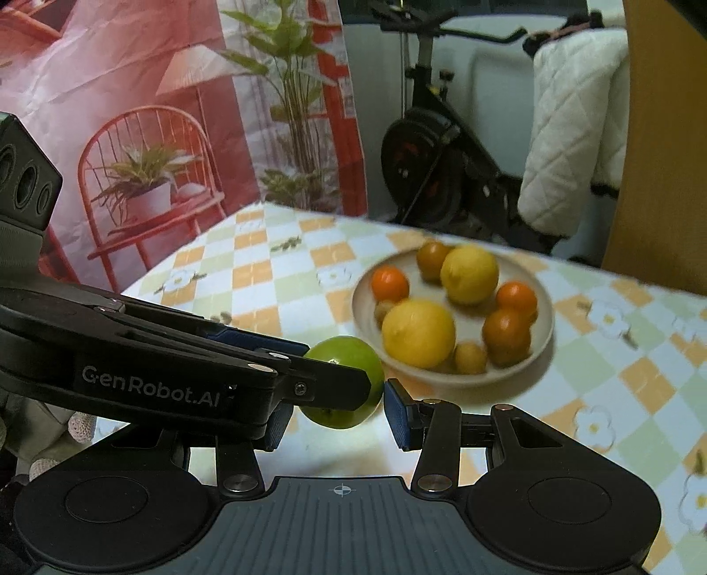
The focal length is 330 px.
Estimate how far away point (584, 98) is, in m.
0.402
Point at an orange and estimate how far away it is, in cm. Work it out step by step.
Location: (389, 282)
Edge pixels: (370, 284), (408, 284)
Apparent size = 408 - 370 = 38 px
Actual size ~ 3.7 cm
Distance = focal length * actual size / apparent size = 330 * 3.7 / 38 = 32.1 cm
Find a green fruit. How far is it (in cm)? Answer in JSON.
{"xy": [344, 350], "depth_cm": 14.4}
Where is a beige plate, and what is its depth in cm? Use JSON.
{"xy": [467, 318], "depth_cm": 30.1}
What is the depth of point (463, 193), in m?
1.101
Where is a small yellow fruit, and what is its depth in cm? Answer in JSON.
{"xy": [418, 330], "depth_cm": 23.2}
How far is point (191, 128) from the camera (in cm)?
76.4
